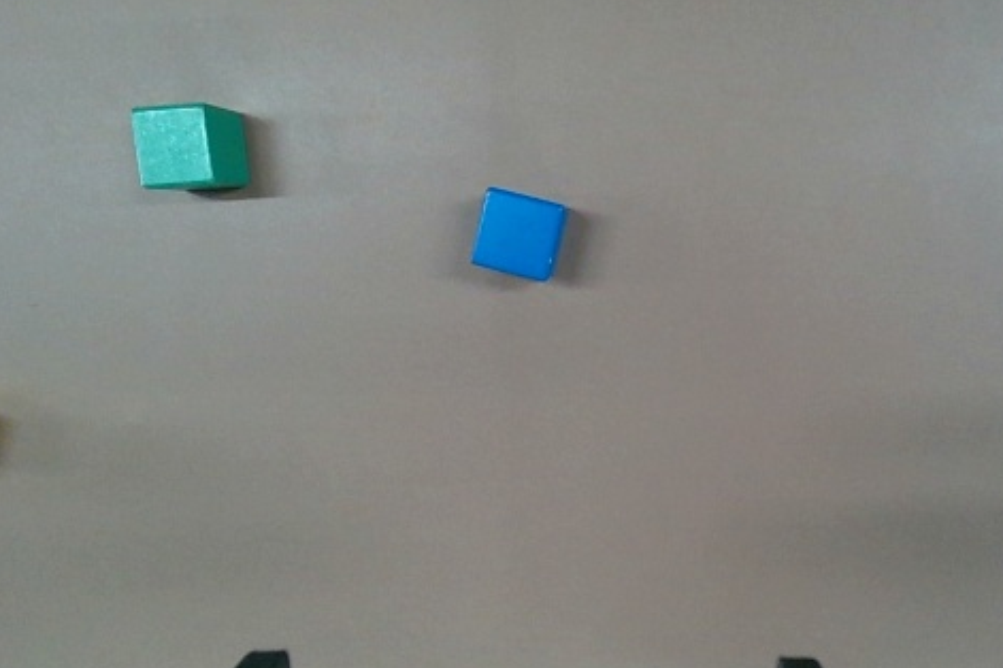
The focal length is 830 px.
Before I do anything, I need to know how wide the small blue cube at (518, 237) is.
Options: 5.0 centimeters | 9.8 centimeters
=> 5.0 centimeters
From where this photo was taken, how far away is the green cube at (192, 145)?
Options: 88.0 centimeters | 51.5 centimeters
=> 51.5 centimeters
